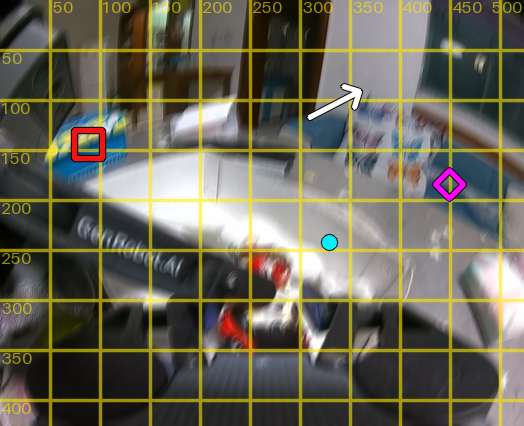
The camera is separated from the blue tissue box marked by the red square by 35.0 cm.
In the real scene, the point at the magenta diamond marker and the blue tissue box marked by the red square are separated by 191.5 cm, point to point.
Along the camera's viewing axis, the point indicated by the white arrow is 161.4 cm out.
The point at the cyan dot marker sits 23.1 cm from the camera.
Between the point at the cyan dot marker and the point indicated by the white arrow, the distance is 191.0 cm.
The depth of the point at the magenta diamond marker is 131.7 cm.
